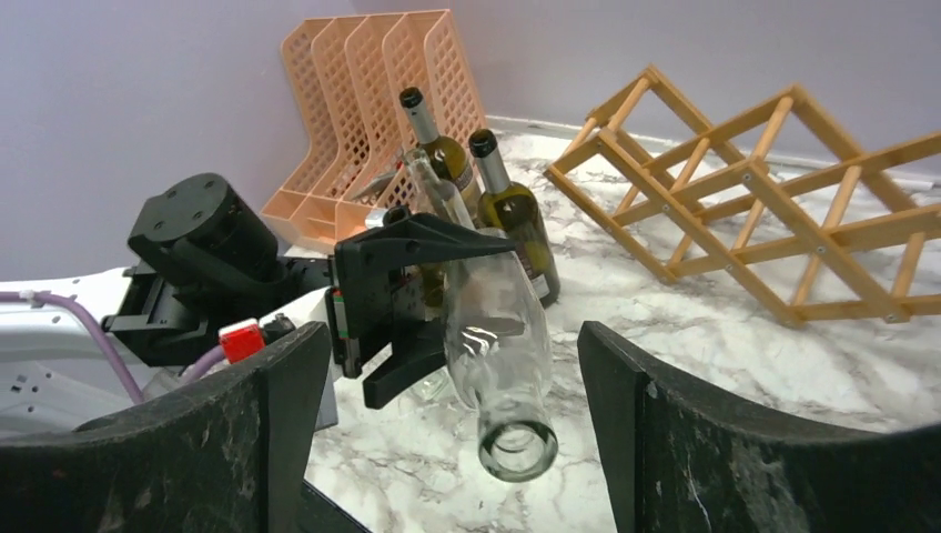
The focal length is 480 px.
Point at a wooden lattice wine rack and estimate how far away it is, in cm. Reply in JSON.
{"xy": [825, 241], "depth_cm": 44.5}
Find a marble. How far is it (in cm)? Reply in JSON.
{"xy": [848, 372], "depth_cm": 52.7}
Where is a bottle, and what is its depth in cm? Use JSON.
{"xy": [507, 211], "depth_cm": 54.7}
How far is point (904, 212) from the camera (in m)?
0.39
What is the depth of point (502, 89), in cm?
93.3
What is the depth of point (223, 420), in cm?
8.6
